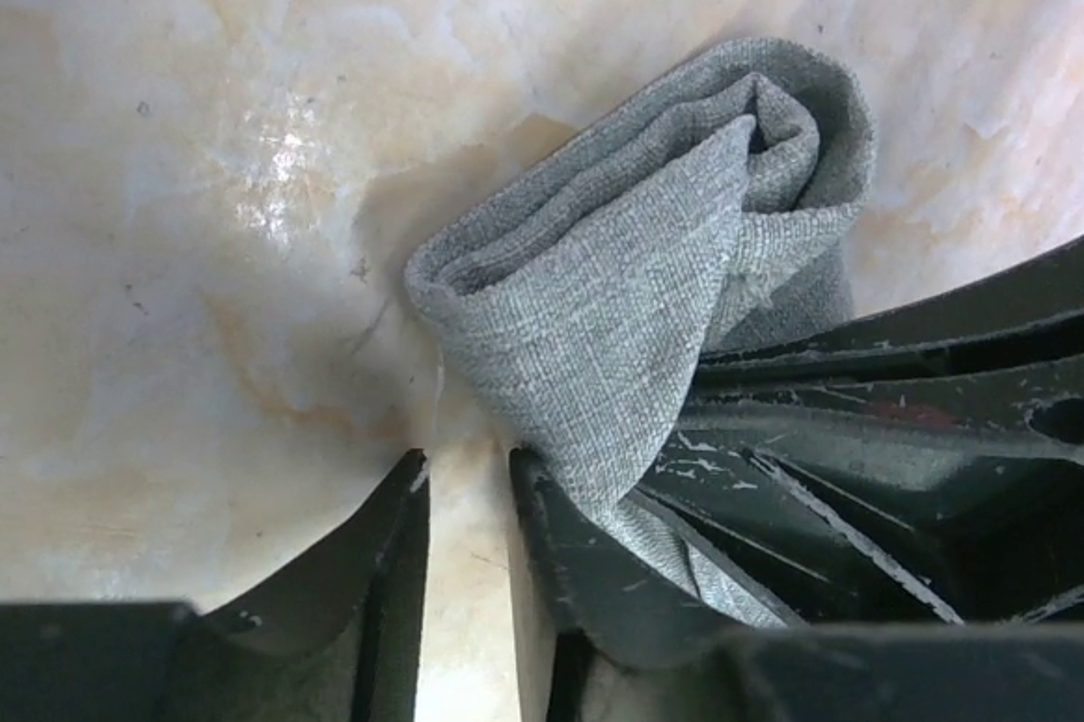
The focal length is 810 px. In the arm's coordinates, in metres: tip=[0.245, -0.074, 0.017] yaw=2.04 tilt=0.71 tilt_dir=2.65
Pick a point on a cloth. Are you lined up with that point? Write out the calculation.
Cloth: at (649, 255)
Spot straight below the gripper: (445, 452)
Offset right in the image ≈ 0.020 m
Offset up in the image ≈ 0.044 m
Image right, in the arm's axes = (cos(yaw), sin(yaw)) = (cos(2.04), sin(2.04)) = (-0.452, 0.892)
Image up, in the arm's axes = (-sin(yaw), cos(yaw)) = (-0.892, -0.452)
Move = offset right · image right + offset up · image up = 0.020 · (-0.452, 0.892) + 0.044 · (-0.892, -0.452) = (-0.048, -0.002) m
Goal = tip + move = (0.245, -0.074) + (-0.048, -0.002) = (0.197, -0.076) m
Length of the move = √((-0.048)² + (-0.002)²) = 0.048 m
Lined up (within 0.02 m)? 0.048 ≥ 0.02, so no
